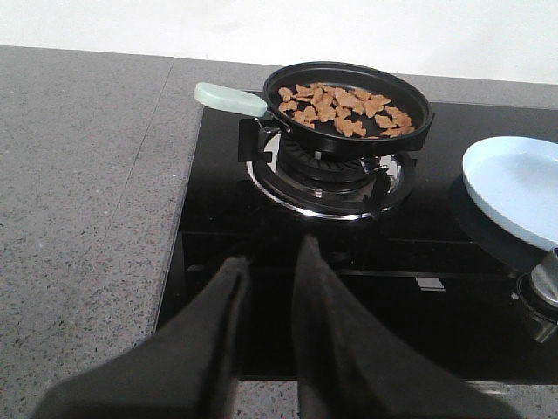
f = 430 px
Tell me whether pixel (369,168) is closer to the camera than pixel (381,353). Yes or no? No.
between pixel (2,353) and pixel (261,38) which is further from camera Pixel (261,38).
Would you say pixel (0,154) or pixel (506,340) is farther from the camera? Pixel (0,154).
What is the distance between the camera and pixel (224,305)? 3.4 in.
